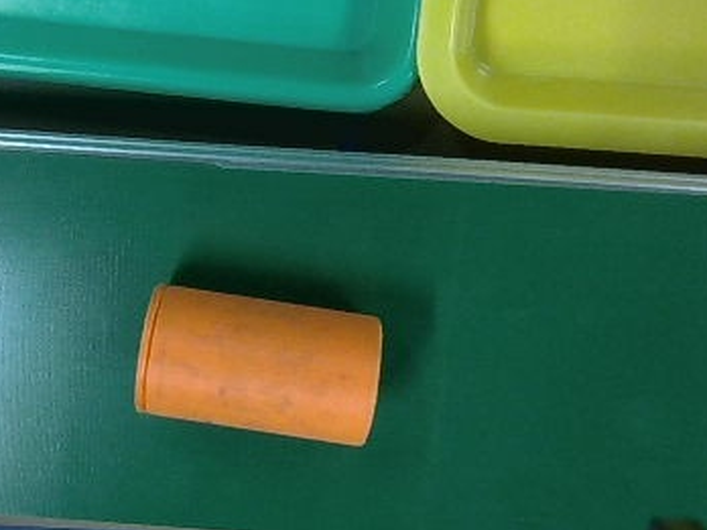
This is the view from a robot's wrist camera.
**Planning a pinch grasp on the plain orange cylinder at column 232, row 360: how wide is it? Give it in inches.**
roughly 1.7 inches

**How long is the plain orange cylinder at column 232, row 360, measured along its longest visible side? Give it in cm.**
roughly 8.0 centimeters

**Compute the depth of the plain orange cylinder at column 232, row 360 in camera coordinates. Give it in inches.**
roughly 12.4 inches

